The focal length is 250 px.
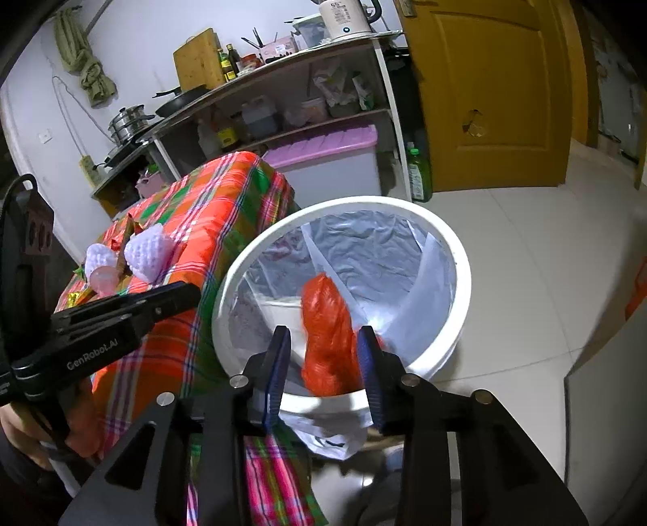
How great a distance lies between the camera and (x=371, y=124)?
3.388 ft

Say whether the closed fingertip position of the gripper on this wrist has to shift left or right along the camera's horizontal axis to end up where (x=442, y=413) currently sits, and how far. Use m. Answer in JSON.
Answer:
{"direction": "right", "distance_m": 0.034}

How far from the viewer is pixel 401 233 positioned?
27.6 cm

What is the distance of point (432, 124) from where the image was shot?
792 mm

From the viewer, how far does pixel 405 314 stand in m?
0.298

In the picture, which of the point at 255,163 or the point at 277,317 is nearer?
the point at 277,317

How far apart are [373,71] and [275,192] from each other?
0.945 meters

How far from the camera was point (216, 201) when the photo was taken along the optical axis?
317 millimetres

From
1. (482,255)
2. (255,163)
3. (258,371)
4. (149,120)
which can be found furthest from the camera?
(149,120)

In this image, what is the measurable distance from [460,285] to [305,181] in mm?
939

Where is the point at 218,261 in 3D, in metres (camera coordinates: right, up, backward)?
(-0.113, 0.011, -0.258)

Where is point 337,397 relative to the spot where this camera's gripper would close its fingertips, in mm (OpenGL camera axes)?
(9, -41, -11)

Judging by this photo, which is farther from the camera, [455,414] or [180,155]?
[180,155]

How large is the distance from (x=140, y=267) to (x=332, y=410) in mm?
213

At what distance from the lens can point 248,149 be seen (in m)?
1.216

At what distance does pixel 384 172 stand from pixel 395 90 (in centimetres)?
50.1

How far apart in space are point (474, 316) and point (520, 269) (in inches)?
10.65

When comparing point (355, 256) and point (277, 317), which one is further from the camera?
point (355, 256)

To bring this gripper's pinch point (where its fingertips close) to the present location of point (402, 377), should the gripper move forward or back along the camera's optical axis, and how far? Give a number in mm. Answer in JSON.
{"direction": "back", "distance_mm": 52}

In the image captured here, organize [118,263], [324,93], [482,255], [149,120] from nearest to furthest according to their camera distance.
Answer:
[118,263]
[482,255]
[324,93]
[149,120]

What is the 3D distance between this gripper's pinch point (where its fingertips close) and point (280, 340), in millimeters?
30

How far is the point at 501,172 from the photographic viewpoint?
0.860 metres

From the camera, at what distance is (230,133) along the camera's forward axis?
109.9 cm

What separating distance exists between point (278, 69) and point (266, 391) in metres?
1.006

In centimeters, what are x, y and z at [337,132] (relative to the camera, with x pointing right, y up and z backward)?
(7.2, 63.8, -100.8)

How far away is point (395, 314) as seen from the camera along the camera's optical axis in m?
0.371

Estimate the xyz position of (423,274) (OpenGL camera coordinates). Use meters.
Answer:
(0.108, -0.002, -0.249)
